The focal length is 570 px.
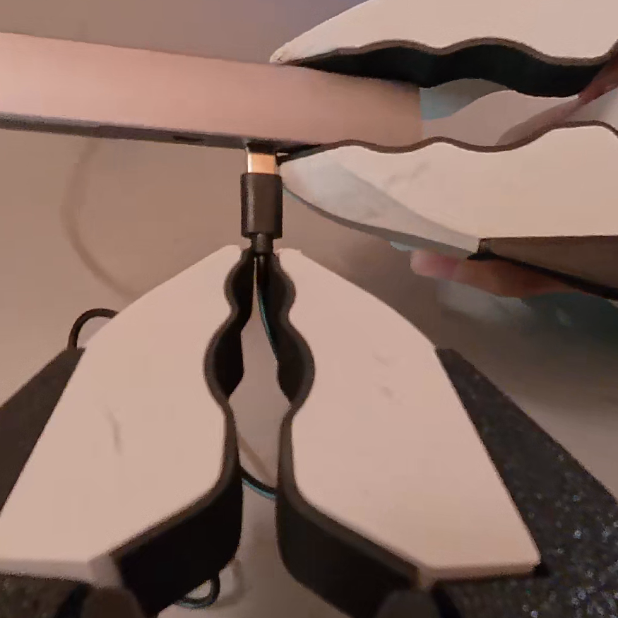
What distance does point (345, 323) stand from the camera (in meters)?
0.101

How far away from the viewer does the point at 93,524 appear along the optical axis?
0.065 meters

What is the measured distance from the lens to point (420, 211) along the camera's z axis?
0.447 feet

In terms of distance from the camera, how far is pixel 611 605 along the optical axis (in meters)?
0.063

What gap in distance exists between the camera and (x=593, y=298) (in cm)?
24.8
